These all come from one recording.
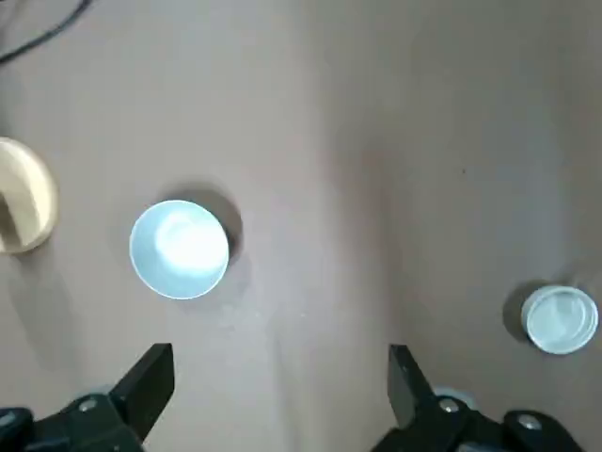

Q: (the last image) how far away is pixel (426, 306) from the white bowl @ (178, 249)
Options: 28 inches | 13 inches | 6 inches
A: 13 inches
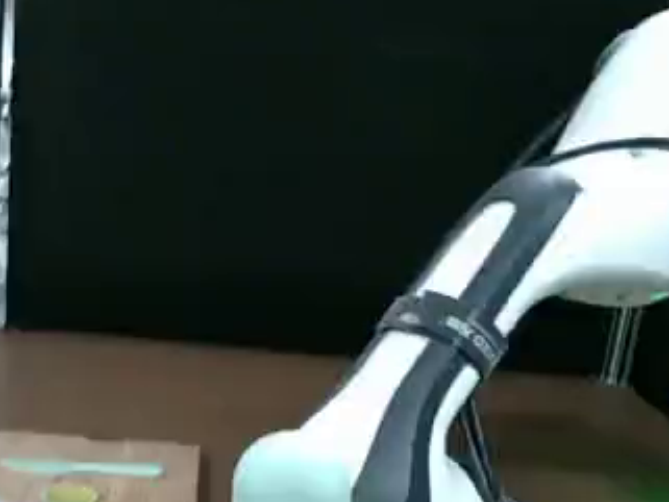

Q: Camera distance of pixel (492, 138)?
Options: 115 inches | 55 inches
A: 55 inches
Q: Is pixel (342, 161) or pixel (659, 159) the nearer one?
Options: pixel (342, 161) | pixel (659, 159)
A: pixel (659, 159)
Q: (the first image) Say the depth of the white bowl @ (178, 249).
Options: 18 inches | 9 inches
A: 18 inches
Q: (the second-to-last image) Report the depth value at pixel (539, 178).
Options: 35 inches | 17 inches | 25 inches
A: 17 inches
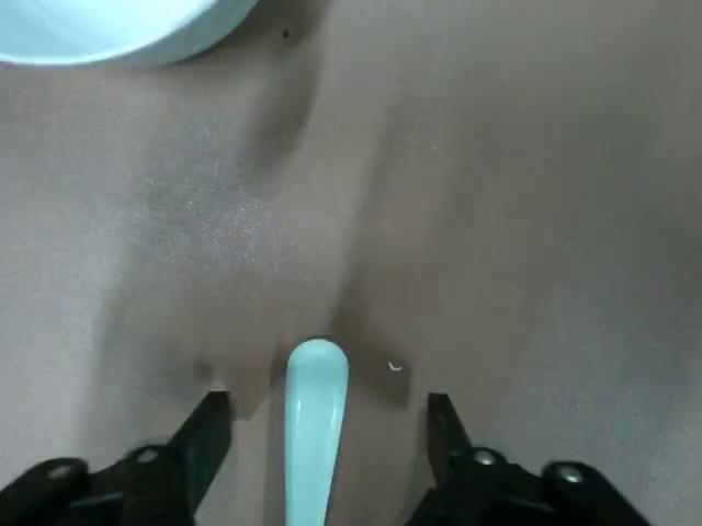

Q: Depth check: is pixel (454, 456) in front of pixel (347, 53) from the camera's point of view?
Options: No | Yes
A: Yes
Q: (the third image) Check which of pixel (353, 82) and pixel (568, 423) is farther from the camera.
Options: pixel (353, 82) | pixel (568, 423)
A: pixel (568, 423)
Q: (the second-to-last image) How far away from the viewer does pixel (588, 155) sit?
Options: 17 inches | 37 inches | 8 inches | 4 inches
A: 17 inches
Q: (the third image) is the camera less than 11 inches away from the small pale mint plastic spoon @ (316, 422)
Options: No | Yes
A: Yes
